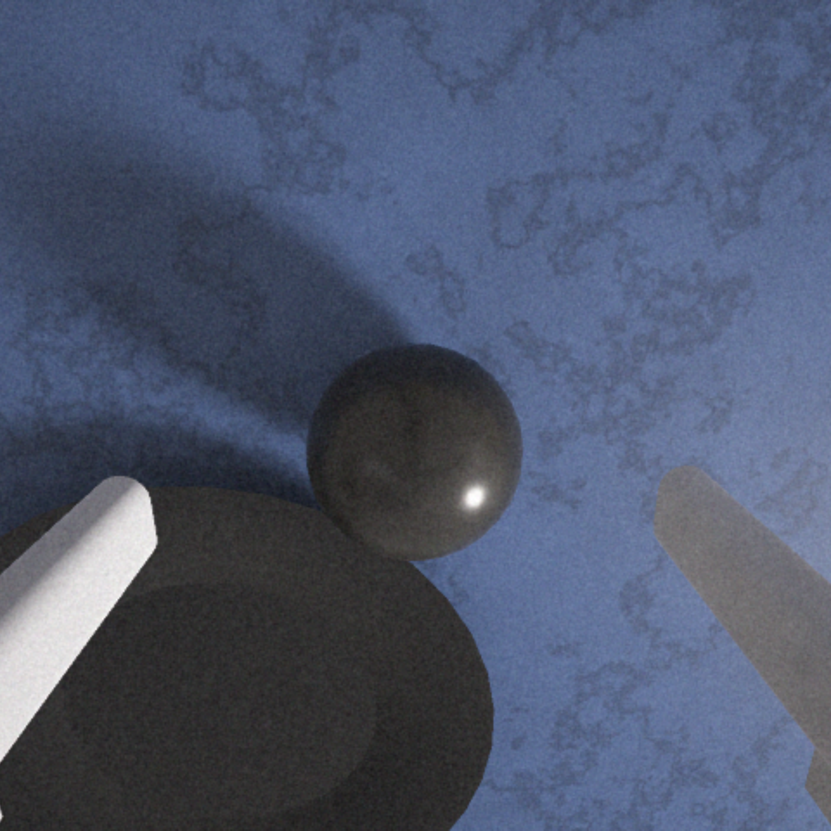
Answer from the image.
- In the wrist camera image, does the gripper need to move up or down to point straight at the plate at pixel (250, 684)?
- Down, in the camera frame.
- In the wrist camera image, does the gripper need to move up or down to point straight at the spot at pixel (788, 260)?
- Up, in the camera frame.
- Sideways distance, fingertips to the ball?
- Around 2 mm to the right.
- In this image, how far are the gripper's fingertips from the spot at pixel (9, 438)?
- Looks like 170 mm.
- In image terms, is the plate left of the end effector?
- yes
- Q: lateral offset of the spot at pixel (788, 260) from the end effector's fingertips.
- Maybe 131 mm to the right.
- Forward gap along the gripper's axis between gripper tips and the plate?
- Approximately 92 mm.
